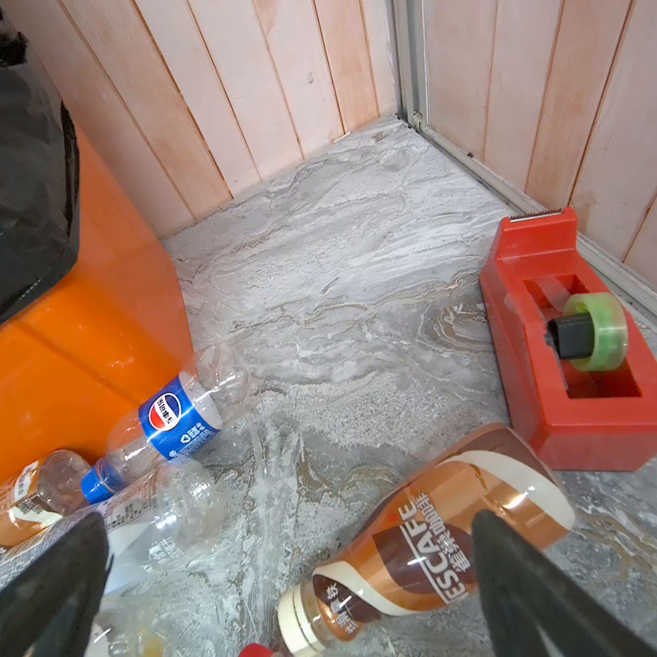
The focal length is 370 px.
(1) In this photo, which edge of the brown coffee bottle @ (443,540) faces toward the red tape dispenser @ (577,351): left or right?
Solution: right
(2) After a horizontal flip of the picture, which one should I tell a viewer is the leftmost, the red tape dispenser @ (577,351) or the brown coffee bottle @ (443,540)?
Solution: the red tape dispenser
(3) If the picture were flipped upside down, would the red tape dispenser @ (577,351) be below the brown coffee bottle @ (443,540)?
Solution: yes
